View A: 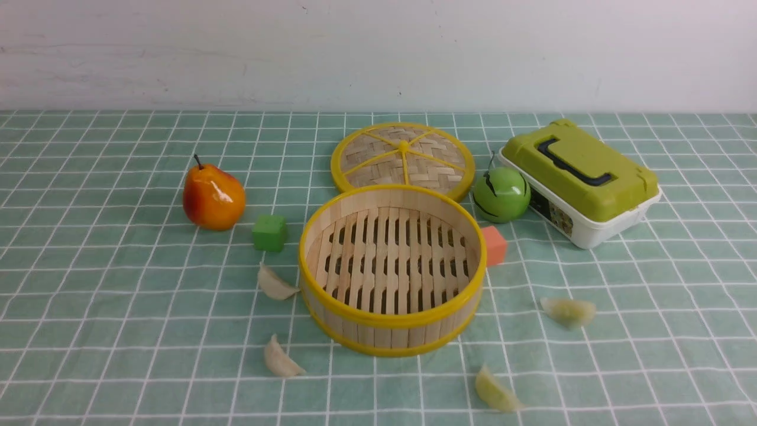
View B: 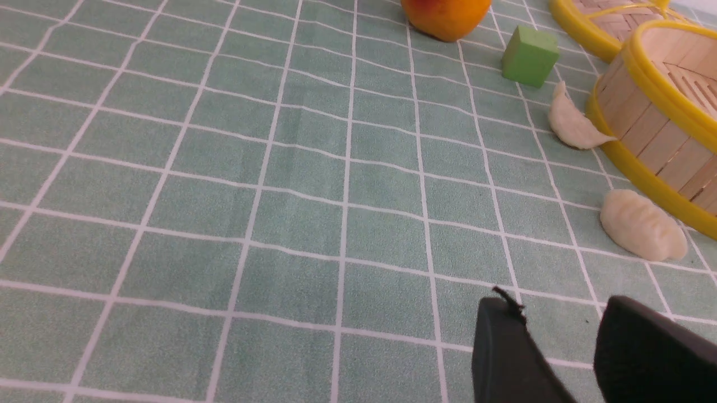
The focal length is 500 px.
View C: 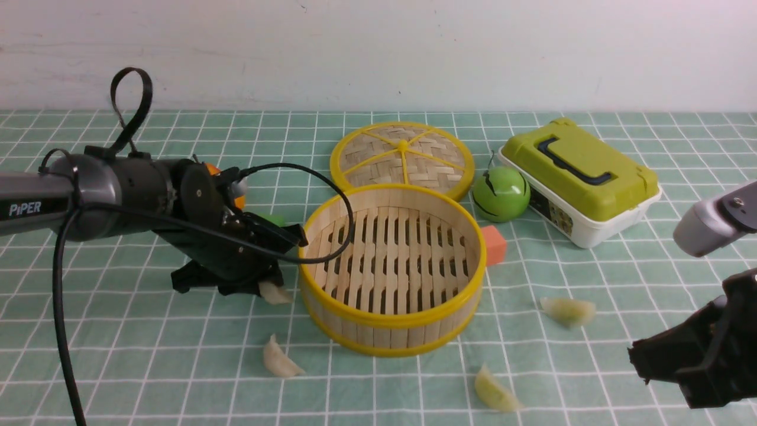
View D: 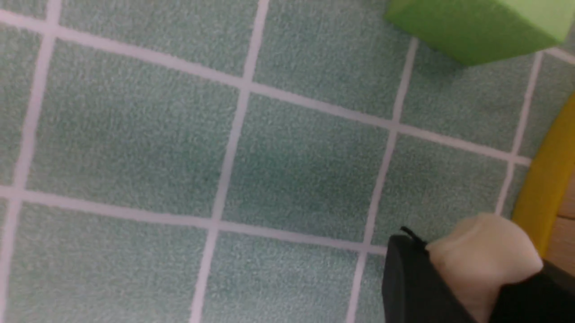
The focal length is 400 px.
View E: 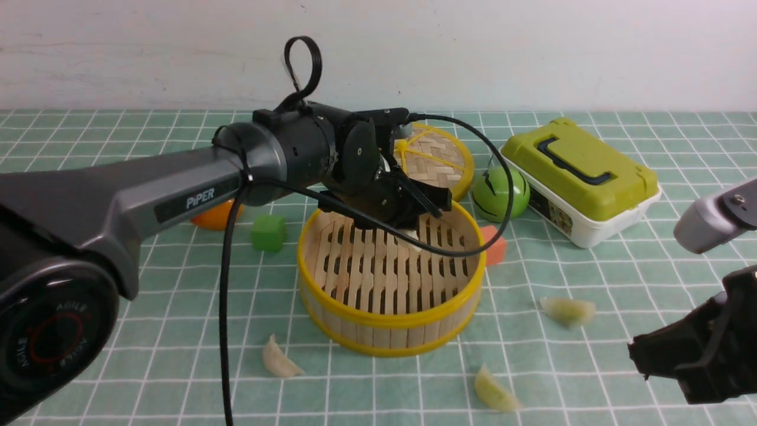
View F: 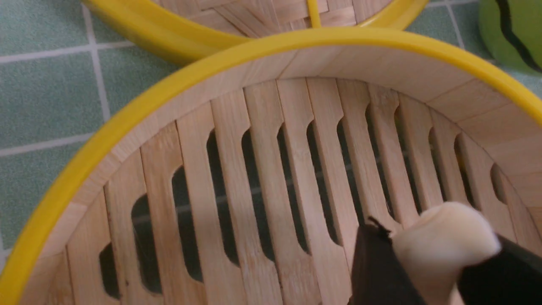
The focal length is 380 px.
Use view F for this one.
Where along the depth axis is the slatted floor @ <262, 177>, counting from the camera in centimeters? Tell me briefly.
Estimated at 15.6 cm.
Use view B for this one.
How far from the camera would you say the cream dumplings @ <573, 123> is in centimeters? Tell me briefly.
Depth: 39.0 cm.
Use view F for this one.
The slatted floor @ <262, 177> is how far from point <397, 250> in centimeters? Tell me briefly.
Roughly 6.9 cm in a straight line.
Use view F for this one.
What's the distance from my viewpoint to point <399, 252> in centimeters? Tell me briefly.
I'd say 10.0 cm.
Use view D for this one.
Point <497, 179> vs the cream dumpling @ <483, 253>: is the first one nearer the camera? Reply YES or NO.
NO
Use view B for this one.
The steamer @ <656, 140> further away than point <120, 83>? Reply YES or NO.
YES
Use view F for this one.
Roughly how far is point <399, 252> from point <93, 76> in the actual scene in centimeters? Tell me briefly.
Just about 14.4 cm.
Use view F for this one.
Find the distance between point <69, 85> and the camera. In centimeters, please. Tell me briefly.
It's 16.5 cm away.
